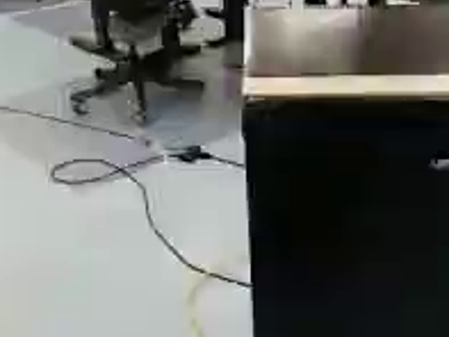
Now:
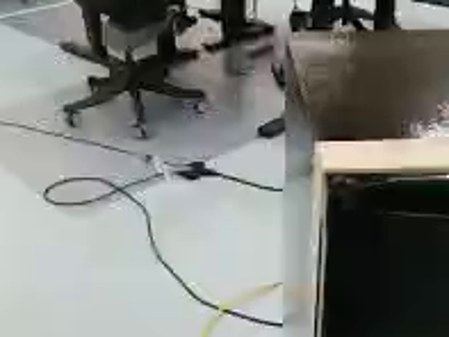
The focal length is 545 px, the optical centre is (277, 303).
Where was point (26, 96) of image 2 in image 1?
[36, 86]
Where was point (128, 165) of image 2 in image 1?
[129, 148]
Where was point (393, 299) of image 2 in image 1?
[304, 202]
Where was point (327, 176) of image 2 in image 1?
[246, 99]
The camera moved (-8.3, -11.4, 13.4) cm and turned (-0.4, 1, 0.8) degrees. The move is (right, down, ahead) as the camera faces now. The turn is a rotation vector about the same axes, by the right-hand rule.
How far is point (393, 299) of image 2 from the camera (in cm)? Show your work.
Match in image 1: (304, 202)
Lens distortion: small
Without the rotation = (304, 202) rotated by (0.4, -1, -0.8) degrees = (293, 198)
Parallax in y = 198 - 299 = -101 px
Pixels from centre = 198 - 303 = -105 px
Depth = (focal length · move down - pixels from centre · move ahead) / parallax = (545 · (-11.4) - (-105) · 13.4) / (-101) = (-6213 - (-1407)) / (-101) = -4806 / (-101) = 47.6 cm
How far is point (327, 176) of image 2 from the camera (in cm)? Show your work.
Match in image 1: (246, 99)
Lens distortion: small
Without the rotation = (246, 99) rotated by (0.4, -1, -0.8) degrees = (233, 95)
Parallax in x = 233 - 327 = -94 px
Pixels from centre = 233 - 277 = -44 px
Depth = (focal length · move right - pixels from centre · move ahead) / parallax = (545 · (-8.3) - (-44) · 13.4) / (-94) = (-4523.5 - (-589.6)) / (-94) = -3933.9 / (-94) = 41.9 cm
